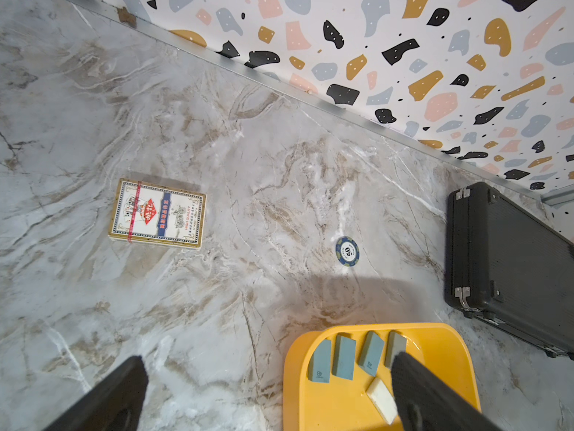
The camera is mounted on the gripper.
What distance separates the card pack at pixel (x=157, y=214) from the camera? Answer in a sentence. The camera is 24.9 cm from the card pack at pixel (x=157, y=214).
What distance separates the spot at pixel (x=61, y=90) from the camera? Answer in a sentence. The camera is 25.8 cm from the spot at pixel (x=61, y=90).
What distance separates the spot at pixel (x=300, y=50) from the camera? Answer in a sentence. The camera is 38.0 cm from the spot at pixel (x=300, y=50).
